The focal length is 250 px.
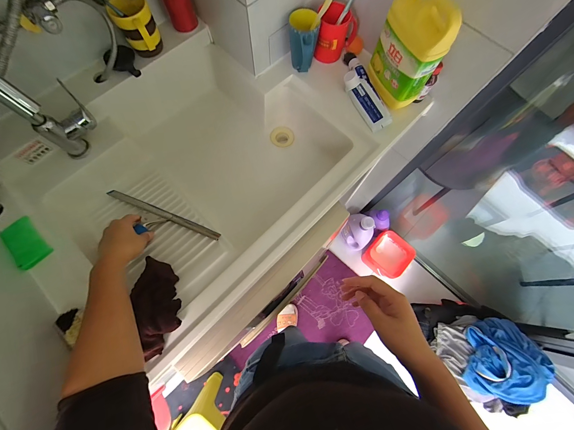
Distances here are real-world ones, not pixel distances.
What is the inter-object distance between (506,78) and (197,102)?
2.711 feet

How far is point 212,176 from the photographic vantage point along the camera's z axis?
0.865 meters

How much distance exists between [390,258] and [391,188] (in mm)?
461

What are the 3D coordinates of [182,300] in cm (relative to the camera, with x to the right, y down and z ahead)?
(-21.3, 17.3, 50.5)

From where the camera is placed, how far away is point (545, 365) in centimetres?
106.2

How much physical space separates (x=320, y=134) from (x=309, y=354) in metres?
0.593

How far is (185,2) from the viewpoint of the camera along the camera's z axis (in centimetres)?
59.8

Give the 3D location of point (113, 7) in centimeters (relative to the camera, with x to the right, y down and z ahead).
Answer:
(-35.9, -43.0, 51.3)

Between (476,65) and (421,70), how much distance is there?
0.196 metres

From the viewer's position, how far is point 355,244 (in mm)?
1459

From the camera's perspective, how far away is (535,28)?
454 millimetres

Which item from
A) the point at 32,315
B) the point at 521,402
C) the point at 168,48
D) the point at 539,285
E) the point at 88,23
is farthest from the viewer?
the point at 539,285

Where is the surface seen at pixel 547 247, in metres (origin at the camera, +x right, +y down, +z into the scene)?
(1.464, 0.183, 1.395)

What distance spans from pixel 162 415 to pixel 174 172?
85.1 centimetres

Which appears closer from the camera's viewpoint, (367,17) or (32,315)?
(32,315)

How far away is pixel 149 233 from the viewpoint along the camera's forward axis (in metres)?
0.574

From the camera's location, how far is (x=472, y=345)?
45.78 inches

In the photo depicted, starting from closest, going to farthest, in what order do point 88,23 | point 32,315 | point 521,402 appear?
1. point 32,315
2. point 88,23
3. point 521,402

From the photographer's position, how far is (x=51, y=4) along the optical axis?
476mm

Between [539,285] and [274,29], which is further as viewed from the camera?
[539,285]

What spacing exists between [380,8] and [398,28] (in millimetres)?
146

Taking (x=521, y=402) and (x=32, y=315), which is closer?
(x=32, y=315)

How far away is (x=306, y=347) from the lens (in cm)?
50.0
